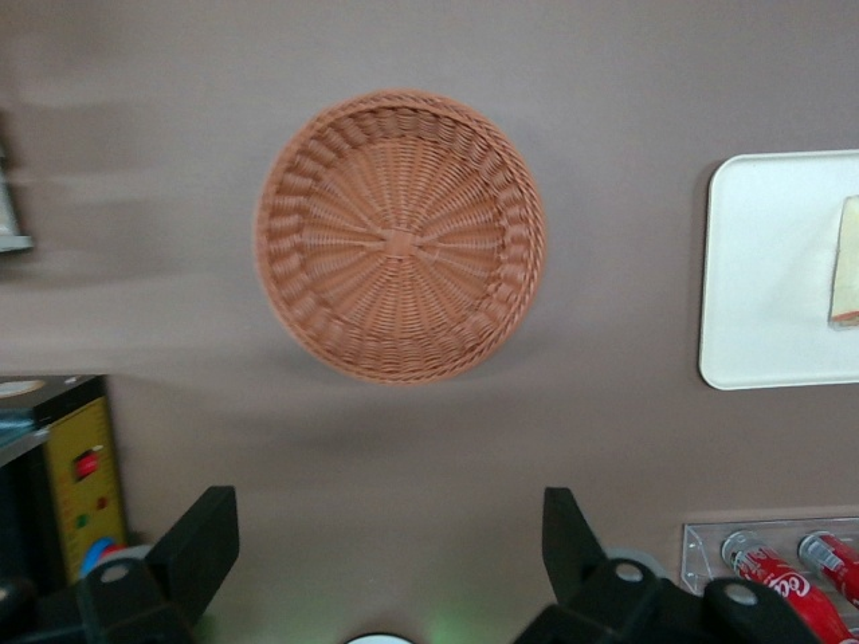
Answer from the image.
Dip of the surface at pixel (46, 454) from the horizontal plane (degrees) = 88
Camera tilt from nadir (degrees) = 11
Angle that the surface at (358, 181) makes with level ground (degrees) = 3
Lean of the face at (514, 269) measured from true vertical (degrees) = 39
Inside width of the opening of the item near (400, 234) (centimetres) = 27.3
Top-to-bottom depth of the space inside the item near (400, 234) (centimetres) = 4.8
